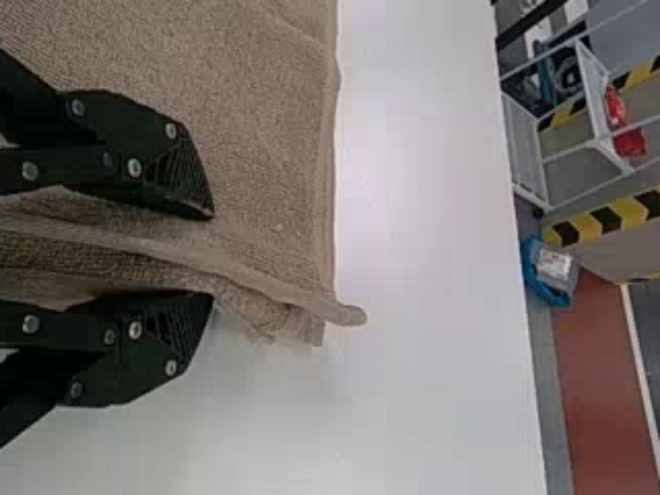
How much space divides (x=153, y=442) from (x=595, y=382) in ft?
7.556

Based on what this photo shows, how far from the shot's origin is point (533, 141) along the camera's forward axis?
216.9cm

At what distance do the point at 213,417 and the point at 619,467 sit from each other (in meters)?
2.359

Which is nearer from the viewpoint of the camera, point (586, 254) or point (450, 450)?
point (450, 450)

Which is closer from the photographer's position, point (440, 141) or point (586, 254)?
point (440, 141)

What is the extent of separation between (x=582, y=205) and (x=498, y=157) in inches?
71.47

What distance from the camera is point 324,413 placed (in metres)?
0.230

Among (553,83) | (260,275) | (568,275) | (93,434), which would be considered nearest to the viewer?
(93,434)

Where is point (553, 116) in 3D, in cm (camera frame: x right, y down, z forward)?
(114.9, -67.3, 219.8)

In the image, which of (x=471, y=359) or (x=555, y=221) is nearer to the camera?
(x=471, y=359)

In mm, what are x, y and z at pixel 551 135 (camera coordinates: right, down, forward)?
(1125, -571, 2174)

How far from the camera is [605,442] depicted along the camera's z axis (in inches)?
74.46

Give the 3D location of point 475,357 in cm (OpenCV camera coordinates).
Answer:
(10.3, 7.8, 30.9)

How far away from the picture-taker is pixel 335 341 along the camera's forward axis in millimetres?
247

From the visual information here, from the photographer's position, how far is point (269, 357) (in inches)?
8.73

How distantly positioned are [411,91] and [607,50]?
89.84 inches

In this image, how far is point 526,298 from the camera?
1.858 meters

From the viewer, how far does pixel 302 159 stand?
0.257 metres

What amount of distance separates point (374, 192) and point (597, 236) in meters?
1.993

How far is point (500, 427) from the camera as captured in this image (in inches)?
11.86

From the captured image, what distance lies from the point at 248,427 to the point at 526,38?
3020 millimetres

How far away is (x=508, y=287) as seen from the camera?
1.175 ft

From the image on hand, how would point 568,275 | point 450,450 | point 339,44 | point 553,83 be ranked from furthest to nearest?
point 553,83, point 568,275, point 339,44, point 450,450
